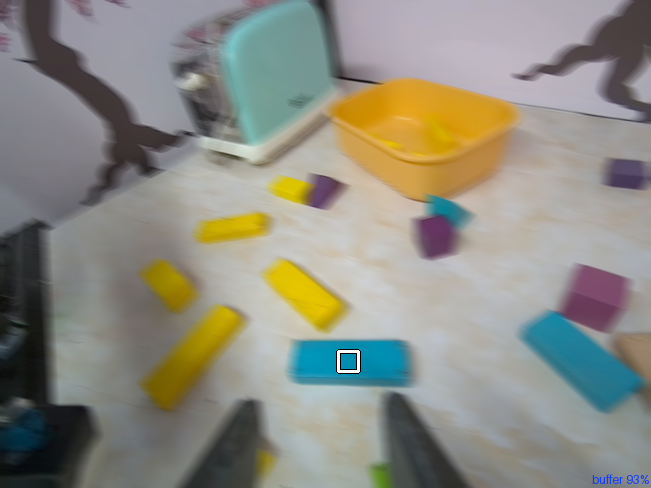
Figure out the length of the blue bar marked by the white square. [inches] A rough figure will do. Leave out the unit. 4
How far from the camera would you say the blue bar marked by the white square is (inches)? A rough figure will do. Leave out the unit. 9
